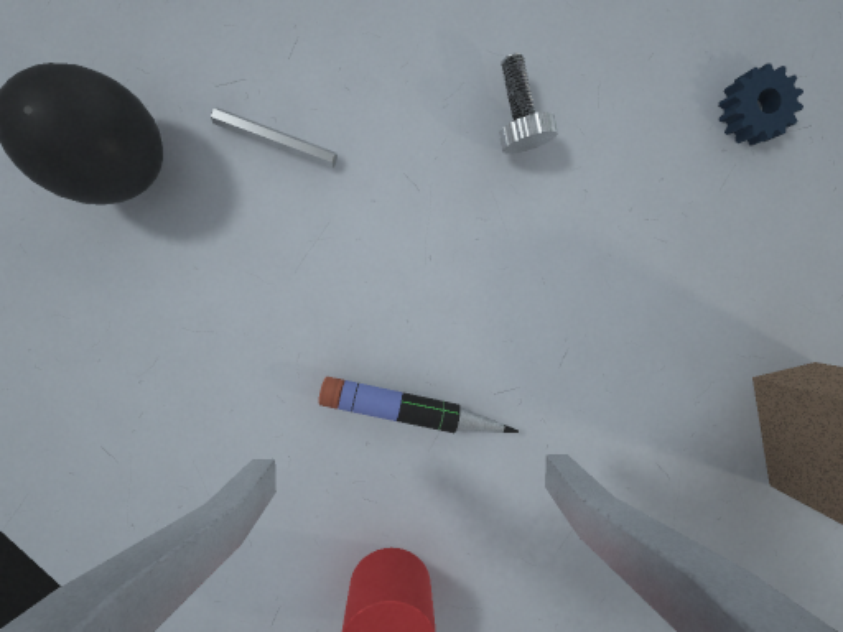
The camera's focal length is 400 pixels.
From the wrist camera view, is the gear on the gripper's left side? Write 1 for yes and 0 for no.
0
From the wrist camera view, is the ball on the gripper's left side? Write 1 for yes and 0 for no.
1
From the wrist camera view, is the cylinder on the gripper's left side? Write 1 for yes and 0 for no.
1
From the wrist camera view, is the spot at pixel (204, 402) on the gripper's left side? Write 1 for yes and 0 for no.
1
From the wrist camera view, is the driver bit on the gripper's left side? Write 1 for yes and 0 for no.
1
